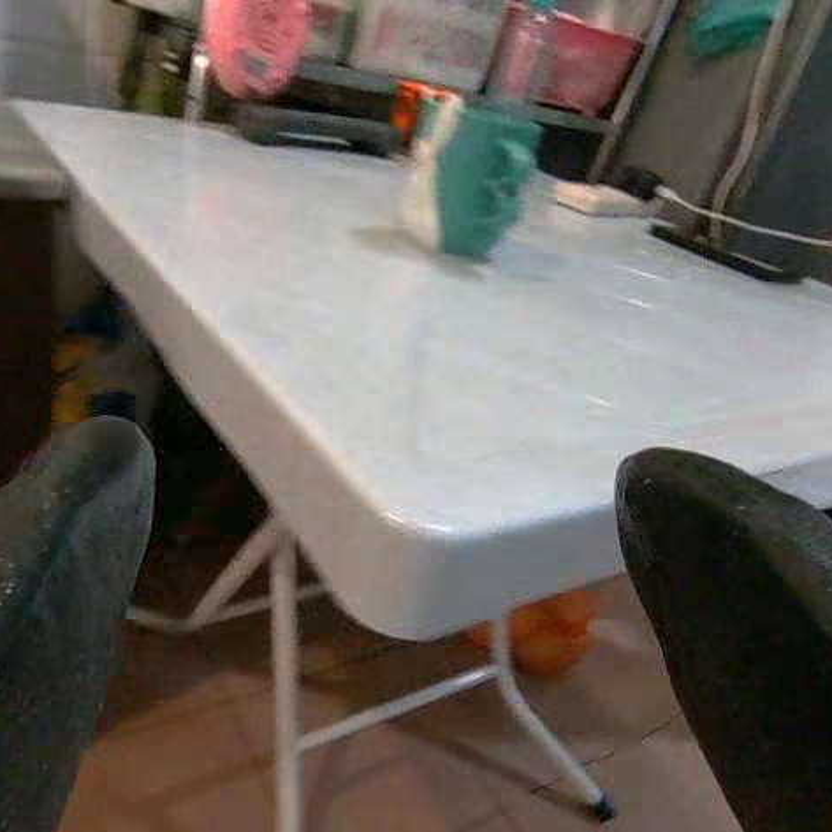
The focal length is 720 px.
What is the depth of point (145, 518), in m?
0.10
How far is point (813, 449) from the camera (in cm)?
33.9
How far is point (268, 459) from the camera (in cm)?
28.5
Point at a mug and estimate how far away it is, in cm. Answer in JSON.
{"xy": [475, 153], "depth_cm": 45.9}
